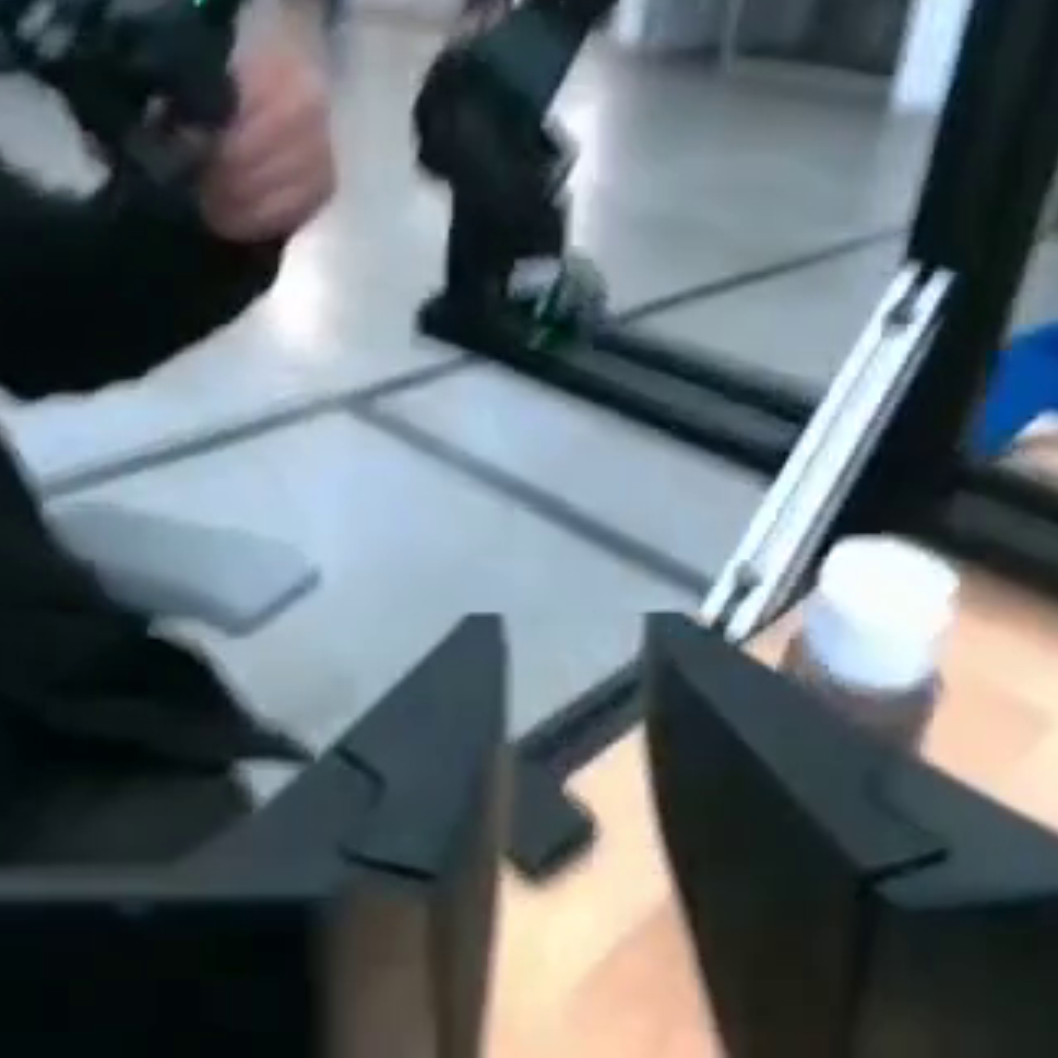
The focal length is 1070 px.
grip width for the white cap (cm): 2.7
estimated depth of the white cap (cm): 21.8
